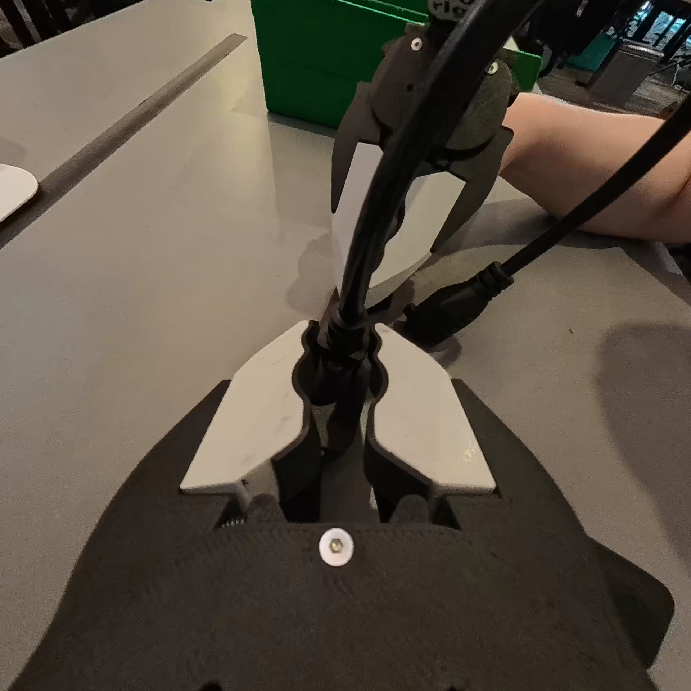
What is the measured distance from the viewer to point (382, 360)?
10.1cm

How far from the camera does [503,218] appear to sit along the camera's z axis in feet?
1.016

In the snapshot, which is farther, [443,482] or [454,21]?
[454,21]

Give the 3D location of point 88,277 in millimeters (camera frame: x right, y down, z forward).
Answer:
(-168, -45, 190)

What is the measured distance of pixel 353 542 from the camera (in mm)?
51

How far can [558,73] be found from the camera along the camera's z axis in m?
3.281

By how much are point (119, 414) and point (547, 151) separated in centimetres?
36.3

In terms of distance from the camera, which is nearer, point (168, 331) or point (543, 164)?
point (168, 331)

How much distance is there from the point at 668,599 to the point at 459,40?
252 millimetres

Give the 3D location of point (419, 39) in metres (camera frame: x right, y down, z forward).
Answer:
(0.038, -0.158, 0.150)

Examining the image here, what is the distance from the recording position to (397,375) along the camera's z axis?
0.094 metres

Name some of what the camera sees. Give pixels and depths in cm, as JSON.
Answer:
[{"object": "white-washered hex screw", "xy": [336, 547], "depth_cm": 5.2}]

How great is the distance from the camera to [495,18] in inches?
1.89

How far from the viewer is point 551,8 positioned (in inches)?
60.48

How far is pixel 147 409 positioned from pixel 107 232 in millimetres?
147

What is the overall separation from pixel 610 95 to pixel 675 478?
4.681 metres

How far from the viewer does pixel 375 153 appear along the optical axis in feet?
0.533

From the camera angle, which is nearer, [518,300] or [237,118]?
[518,300]
